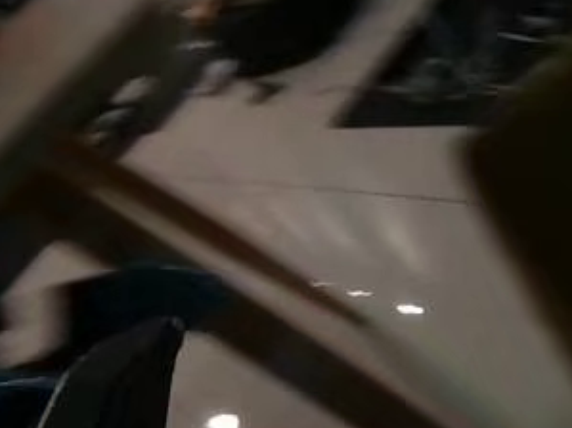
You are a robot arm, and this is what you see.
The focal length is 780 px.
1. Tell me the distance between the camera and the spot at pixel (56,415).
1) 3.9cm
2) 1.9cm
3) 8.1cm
3
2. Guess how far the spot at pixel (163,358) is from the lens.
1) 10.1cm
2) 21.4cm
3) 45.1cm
1
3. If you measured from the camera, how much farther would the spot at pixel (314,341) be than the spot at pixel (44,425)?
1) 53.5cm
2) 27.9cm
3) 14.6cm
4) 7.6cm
1
